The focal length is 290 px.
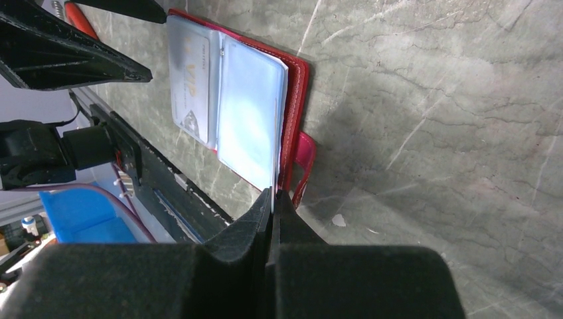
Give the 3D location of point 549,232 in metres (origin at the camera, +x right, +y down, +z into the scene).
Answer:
(0.095, 0.027, 0.103)

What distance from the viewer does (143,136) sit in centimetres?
39.2

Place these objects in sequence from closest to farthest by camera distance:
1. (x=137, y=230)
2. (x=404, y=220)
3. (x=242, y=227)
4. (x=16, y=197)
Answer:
(x=242, y=227)
(x=404, y=220)
(x=137, y=230)
(x=16, y=197)

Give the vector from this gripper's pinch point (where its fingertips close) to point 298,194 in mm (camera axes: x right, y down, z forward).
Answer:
(13, 5, 37)

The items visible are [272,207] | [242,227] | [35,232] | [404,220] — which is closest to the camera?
[242,227]

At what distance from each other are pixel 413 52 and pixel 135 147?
39.2 centimetres

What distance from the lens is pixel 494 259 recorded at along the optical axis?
11.9 cm

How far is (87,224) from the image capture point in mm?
603

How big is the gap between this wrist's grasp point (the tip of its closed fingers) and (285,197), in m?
0.023

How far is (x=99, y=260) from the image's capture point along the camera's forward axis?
3.2 centimetres

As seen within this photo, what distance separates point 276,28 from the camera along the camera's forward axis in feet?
0.547

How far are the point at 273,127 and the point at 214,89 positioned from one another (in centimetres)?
6.8

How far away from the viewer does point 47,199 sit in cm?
62.2

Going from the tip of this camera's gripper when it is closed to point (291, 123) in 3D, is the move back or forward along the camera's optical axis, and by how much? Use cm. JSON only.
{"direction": "forward", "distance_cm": 2.1}

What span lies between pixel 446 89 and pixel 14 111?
796 mm

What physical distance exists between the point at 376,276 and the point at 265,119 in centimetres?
15.7

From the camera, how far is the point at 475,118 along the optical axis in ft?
0.360

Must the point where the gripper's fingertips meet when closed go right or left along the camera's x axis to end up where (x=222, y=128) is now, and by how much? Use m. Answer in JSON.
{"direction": "left", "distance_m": 0.044}

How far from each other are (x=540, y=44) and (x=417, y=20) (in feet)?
0.134

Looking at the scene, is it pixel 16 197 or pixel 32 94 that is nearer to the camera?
pixel 32 94

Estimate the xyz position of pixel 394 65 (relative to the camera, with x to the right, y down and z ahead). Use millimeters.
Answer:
(47, -40, 125)

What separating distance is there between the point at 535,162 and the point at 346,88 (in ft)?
0.267

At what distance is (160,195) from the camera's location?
0.398 metres

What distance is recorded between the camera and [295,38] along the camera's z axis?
0.159 m

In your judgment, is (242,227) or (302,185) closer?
(242,227)

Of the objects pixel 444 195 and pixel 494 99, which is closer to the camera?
pixel 494 99

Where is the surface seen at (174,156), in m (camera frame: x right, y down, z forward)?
(-0.130, -0.002, 0.332)
